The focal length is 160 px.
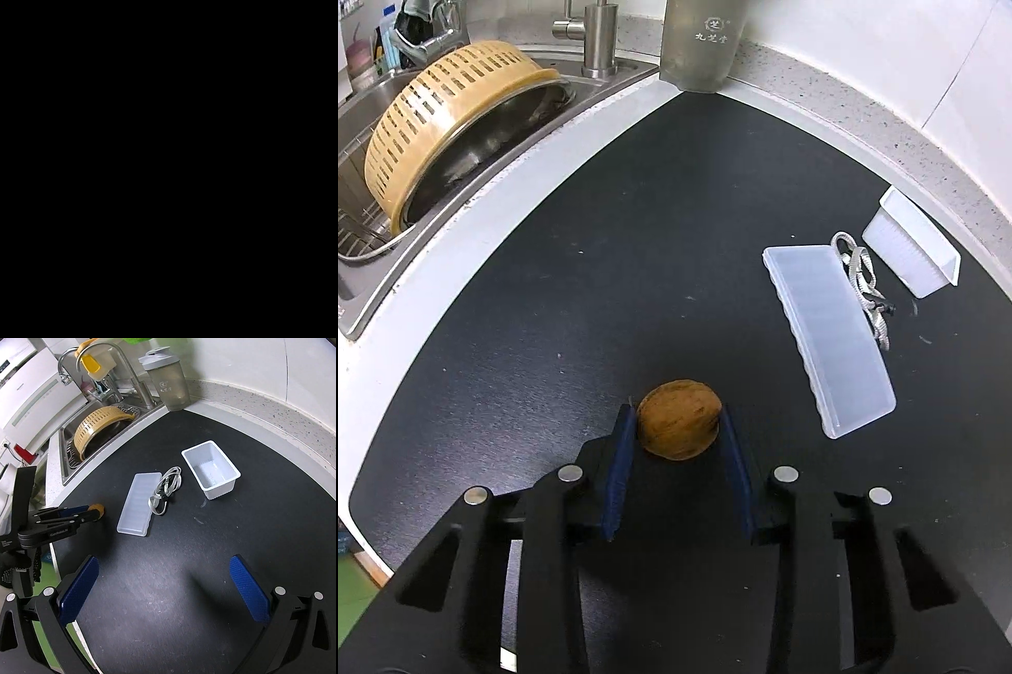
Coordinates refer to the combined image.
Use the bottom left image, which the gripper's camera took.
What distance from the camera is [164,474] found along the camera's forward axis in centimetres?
26.4

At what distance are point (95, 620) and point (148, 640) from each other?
0.091 metres

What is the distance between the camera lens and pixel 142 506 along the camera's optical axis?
23.5 centimetres

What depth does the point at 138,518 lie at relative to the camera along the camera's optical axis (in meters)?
0.228

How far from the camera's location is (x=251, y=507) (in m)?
0.191

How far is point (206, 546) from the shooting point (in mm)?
187

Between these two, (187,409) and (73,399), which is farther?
(73,399)

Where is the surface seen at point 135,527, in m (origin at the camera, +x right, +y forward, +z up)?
(-0.047, 0.223, -0.031)

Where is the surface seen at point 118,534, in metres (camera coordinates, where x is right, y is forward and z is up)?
(-0.078, 0.237, -0.044)

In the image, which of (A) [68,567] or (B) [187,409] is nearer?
(A) [68,567]

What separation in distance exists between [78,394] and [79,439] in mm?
735

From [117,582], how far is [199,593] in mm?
115

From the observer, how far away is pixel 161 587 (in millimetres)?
180

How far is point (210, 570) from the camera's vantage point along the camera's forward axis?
0.172 metres

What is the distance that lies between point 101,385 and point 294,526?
1.066 meters

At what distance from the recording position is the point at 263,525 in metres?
0.174

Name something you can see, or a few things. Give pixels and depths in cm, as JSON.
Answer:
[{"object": "walnut", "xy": [97, 508], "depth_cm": 26.1}]

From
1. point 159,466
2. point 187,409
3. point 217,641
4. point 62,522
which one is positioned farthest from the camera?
point 187,409
